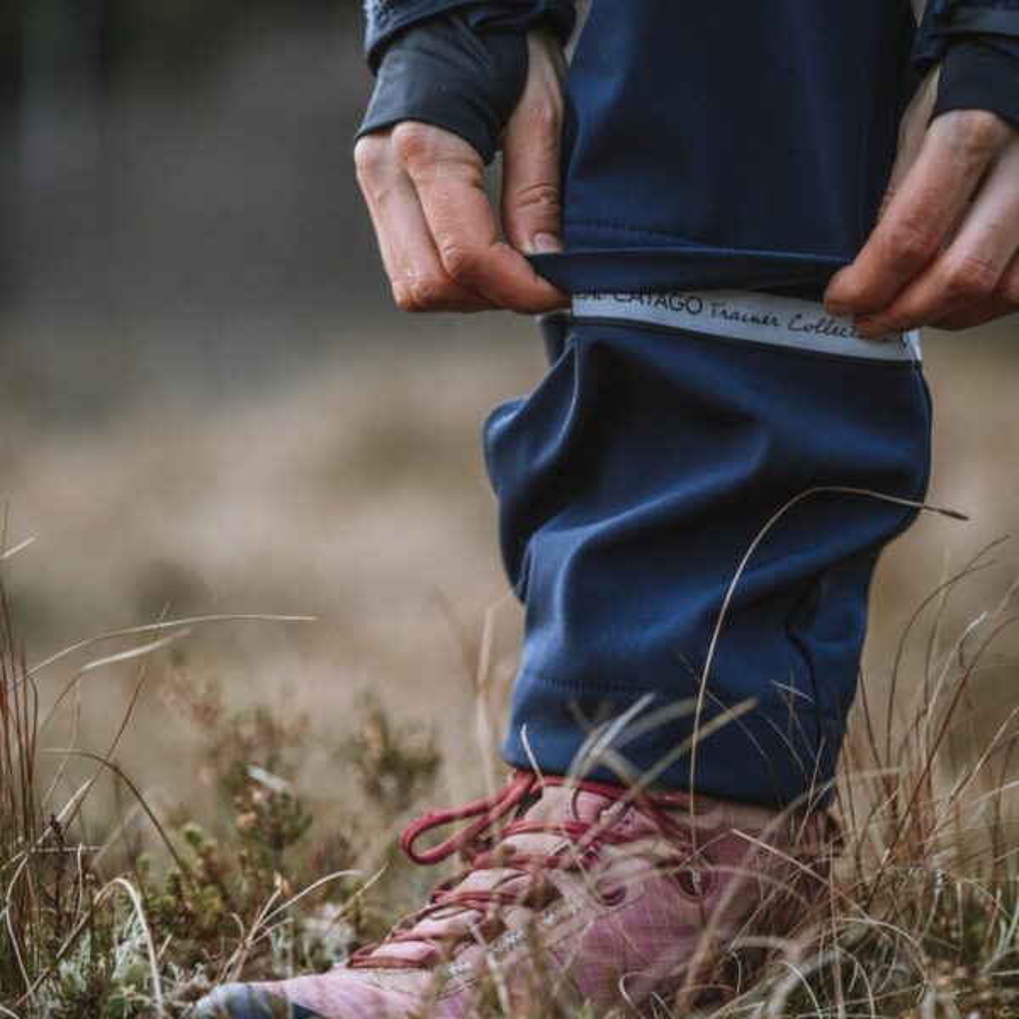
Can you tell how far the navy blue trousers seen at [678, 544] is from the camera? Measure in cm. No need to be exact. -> Approx. 96 cm
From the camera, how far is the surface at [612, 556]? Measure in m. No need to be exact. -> Approx. 0.96 m
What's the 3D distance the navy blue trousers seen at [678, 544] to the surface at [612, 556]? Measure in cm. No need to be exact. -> Approx. 3 cm
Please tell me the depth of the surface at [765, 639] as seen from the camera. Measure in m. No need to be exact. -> Approx. 0.95 m
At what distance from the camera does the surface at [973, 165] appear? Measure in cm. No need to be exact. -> Approx. 92 cm
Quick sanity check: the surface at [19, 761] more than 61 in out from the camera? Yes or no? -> No
